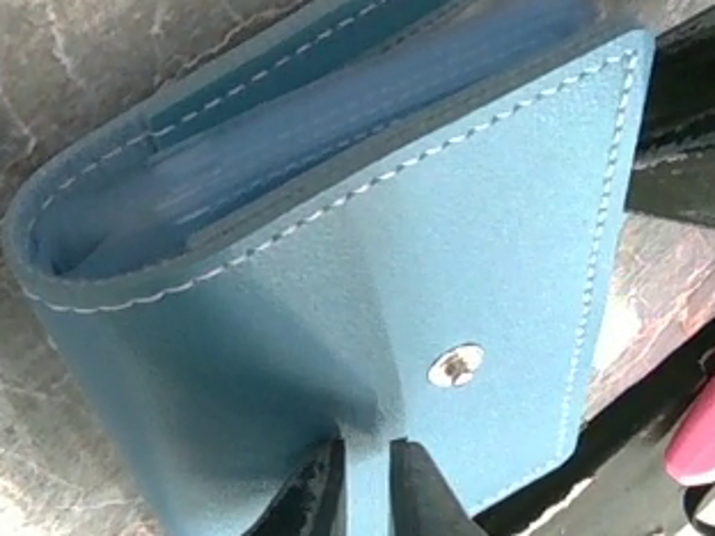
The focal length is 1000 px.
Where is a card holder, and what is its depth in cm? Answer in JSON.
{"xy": [315, 243], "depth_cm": 10.7}
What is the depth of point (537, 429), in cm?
16.8
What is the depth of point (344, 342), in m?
0.124
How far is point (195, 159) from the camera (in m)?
0.105
